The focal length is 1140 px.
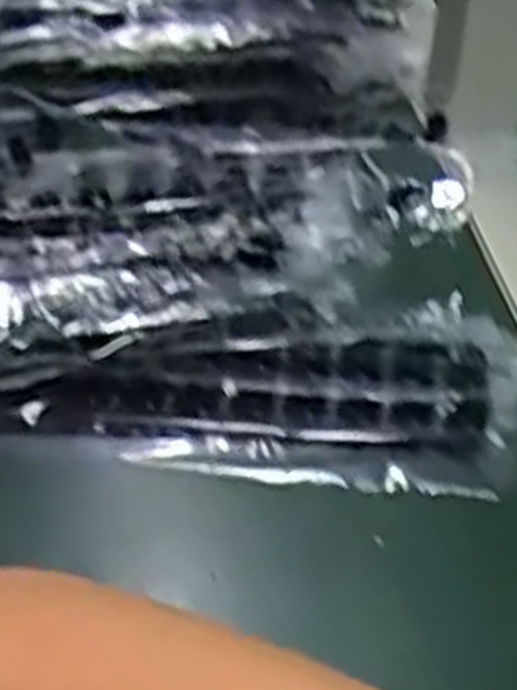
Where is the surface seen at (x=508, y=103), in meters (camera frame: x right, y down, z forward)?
(0.118, -0.114, 0.534)

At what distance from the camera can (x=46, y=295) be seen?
1.310ft

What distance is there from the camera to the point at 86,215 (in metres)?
0.411

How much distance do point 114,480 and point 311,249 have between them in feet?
0.369

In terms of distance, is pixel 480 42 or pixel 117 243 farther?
pixel 480 42

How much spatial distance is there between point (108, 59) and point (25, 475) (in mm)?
230

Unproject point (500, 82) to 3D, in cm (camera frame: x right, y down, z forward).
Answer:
(11.3, -12.2, 52.7)

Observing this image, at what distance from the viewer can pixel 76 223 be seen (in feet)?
1.349

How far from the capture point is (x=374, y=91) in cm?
57.3

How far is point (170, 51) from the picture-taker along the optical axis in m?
0.548

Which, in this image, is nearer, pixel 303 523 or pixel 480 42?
pixel 303 523

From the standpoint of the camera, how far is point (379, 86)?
0.575 meters

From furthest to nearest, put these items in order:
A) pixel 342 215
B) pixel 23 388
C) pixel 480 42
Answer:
pixel 480 42 → pixel 342 215 → pixel 23 388

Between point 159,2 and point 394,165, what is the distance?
0.434ft

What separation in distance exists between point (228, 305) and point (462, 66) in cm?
19.3

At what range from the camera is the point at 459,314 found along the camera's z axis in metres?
0.444

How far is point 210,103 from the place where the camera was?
1.795 ft

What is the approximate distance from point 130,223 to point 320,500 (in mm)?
124

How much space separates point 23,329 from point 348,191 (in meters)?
0.148

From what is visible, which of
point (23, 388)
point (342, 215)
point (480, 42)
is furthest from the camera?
point (480, 42)

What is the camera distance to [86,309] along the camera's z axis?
0.398 m

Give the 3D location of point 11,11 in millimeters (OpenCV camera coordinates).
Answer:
(-110, -150, 531)

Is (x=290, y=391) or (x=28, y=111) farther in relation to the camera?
(x=28, y=111)
